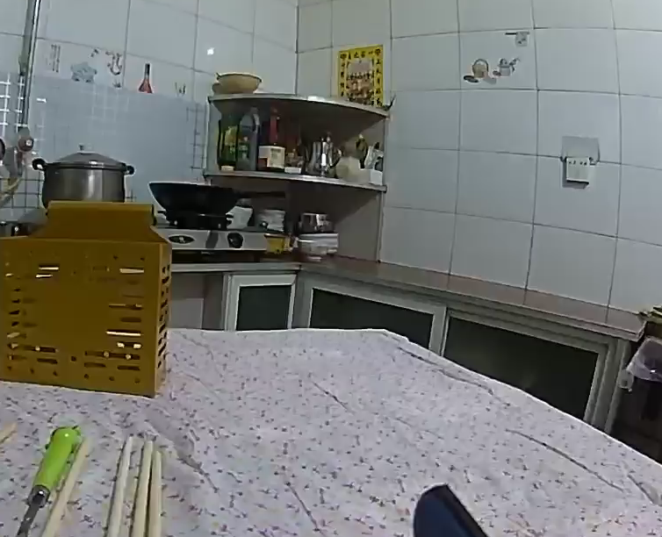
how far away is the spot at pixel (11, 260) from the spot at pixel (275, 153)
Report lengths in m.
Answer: 1.784
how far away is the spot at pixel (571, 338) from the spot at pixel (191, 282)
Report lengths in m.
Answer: 1.066
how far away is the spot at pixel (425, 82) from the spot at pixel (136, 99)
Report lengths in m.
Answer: 1.161
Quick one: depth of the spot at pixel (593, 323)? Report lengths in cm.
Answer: 124.1
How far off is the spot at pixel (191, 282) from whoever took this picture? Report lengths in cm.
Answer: 154.5
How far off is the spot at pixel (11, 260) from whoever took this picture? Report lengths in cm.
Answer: 40.4
